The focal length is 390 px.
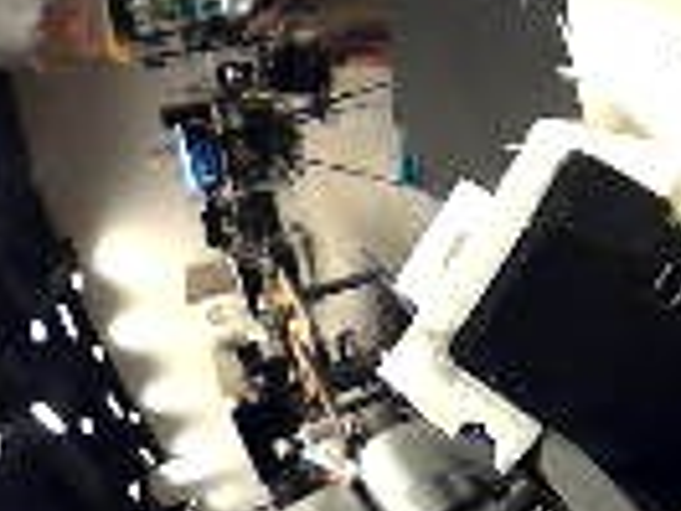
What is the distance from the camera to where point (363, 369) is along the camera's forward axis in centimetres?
204.0

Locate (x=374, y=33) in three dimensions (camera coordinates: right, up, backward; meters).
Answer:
(0.161, 1.114, -1.765)

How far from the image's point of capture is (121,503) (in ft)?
15.195

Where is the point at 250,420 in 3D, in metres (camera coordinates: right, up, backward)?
(-0.506, -0.925, -2.071)

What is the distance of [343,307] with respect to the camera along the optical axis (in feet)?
12.751

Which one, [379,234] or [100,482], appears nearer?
[379,234]

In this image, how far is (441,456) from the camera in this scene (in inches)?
15.15

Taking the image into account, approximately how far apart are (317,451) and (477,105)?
1.668 m

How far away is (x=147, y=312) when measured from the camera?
5.853 metres

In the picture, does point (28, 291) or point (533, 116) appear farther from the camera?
point (28, 291)

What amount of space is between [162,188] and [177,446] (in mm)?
4731

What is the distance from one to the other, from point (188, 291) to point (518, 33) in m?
5.819

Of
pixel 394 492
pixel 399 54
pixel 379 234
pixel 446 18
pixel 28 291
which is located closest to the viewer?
pixel 394 492

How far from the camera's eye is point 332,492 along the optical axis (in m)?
0.408

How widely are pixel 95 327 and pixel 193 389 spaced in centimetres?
194.5

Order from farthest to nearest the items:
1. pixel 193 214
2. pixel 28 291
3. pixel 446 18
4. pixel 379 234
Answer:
1. pixel 193 214
2. pixel 28 291
3. pixel 379 234
4. pixel 446 18

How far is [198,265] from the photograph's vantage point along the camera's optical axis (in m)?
5.832

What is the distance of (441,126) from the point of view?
0.538 metres

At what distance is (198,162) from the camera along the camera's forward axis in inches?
170.25

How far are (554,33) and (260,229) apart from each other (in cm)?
512.1

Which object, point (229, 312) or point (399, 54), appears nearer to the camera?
point (399, 54)

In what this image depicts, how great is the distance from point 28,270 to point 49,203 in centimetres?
118.7

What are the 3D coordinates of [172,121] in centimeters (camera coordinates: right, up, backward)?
(-207.3, 161.6, -439.5)
